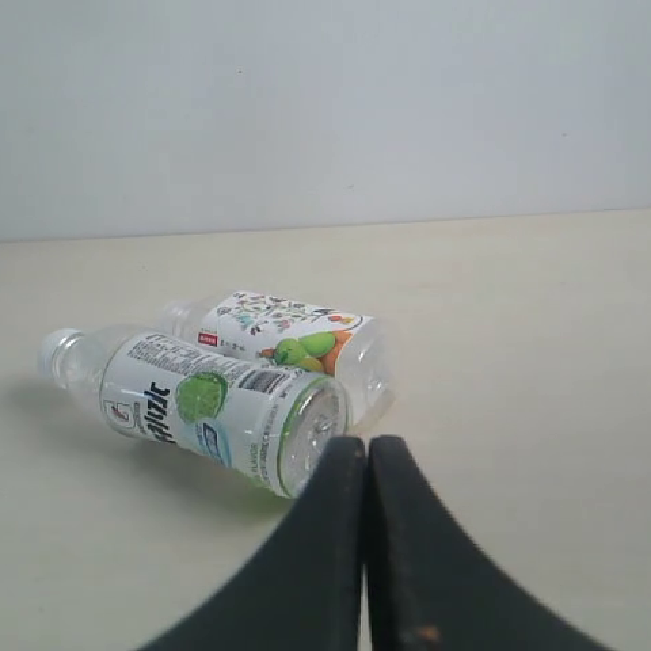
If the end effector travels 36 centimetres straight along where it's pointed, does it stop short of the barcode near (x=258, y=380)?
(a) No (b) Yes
(a)
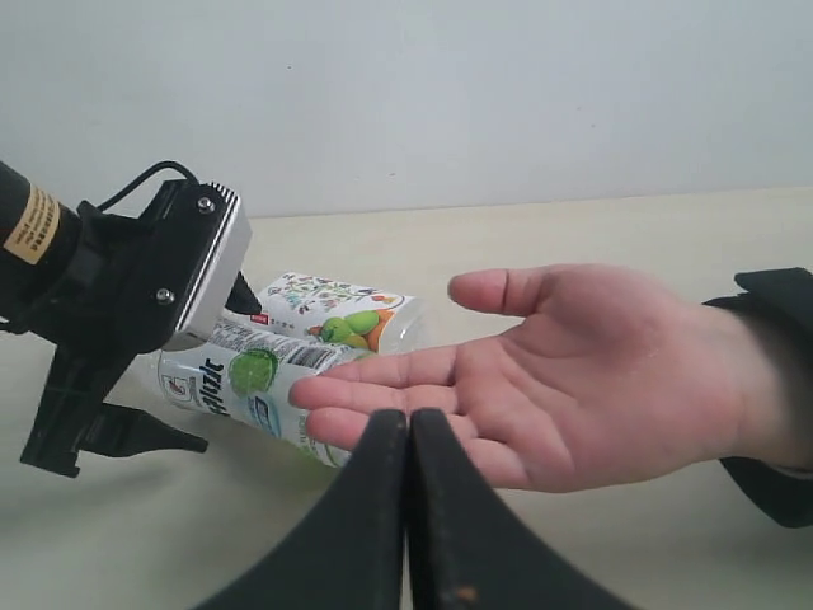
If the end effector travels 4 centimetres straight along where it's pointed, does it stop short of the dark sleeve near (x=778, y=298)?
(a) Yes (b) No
(a)
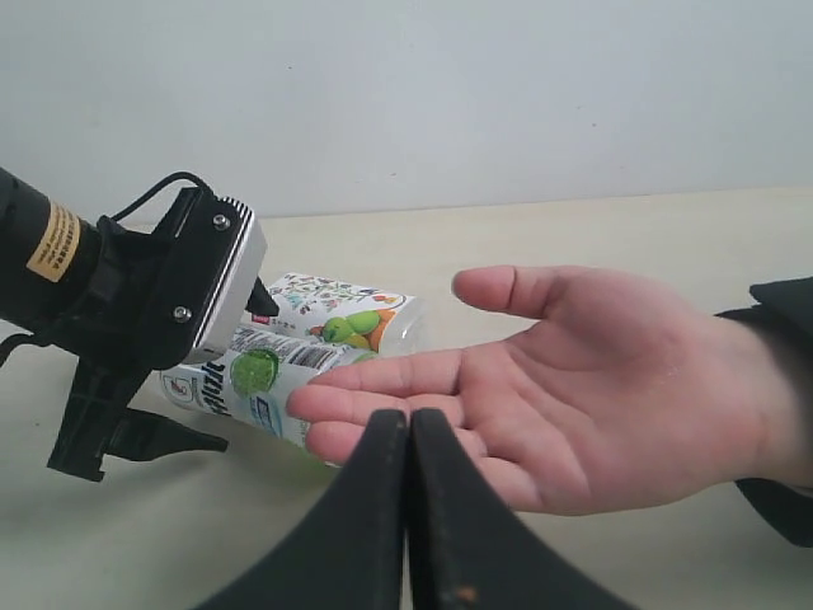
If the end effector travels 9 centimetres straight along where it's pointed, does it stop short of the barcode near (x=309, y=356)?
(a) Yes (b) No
(a)
